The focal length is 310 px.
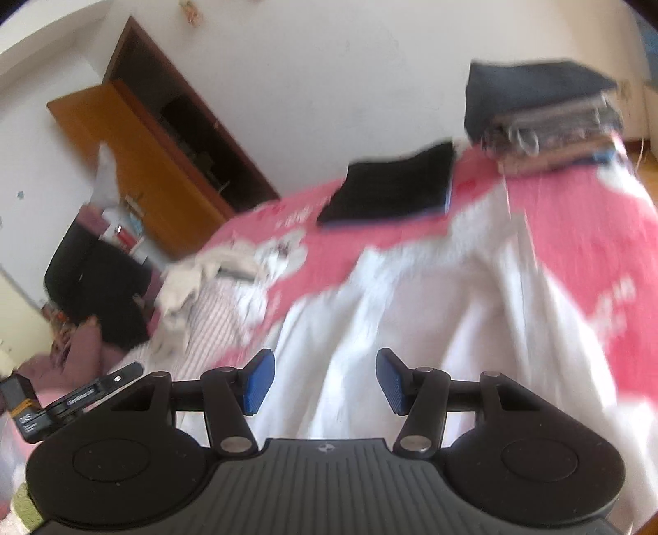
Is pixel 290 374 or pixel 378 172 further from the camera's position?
pixel 378 172

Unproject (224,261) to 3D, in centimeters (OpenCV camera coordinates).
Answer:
(-22.3, -3.6, 62.0)

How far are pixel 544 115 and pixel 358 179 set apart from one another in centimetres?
44.7

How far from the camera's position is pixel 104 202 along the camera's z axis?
77.6 cm

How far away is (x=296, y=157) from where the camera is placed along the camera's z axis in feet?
5.909

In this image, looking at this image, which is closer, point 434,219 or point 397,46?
point 434,219

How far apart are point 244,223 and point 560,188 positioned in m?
0.979

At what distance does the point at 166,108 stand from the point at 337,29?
62.16 inches

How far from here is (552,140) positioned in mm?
350

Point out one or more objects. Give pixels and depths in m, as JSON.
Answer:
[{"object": "wardrobe", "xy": [156, 165], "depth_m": 1.955}, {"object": "white garment", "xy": [411, 309], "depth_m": 0.400}]

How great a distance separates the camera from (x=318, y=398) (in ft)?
1.251

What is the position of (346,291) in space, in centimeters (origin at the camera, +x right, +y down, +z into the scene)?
(2.4, 1.9, 48.7)

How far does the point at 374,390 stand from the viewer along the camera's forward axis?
1.145 ft

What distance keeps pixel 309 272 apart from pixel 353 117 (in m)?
1.199

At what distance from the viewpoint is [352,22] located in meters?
1.044

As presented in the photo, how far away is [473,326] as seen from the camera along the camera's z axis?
1.041 feet

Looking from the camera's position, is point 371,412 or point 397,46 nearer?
point 371,412

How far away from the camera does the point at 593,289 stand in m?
0.254
